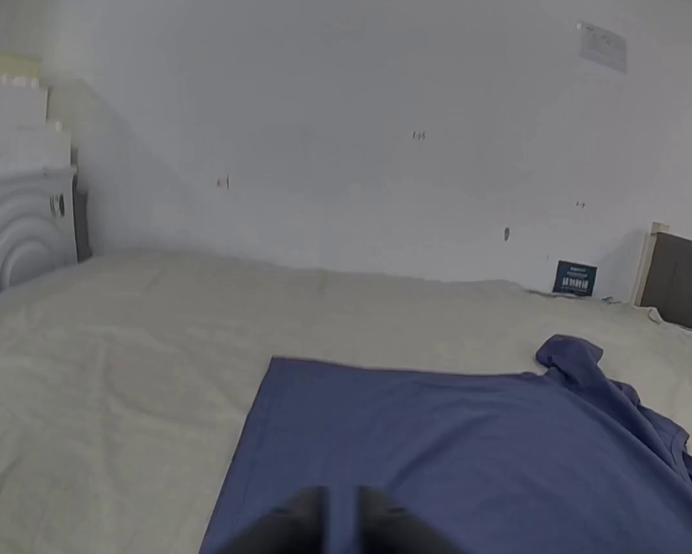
- the surface at x=82, y=163 depth value (cm): 121.6
- depth of the surface at x=258, y=73 (cm): 111.2
- the surface at x=507, y=240 range from camera (cm): 118.4
- real distance the surface at x=258, y=73 to the surface at x=121, y=427 (cm): 115.5
- distance camera to the surface at x=499, y=148 (cm): 111.6
- Euclidean distance the surface at x=386, y=10 to the surface at x=507, y=240 (cm): 88.2
- range to the surface at x=121, y=427 (cm): 33.9
- depth of the surface at x=348, y=76 (cm): 109.9
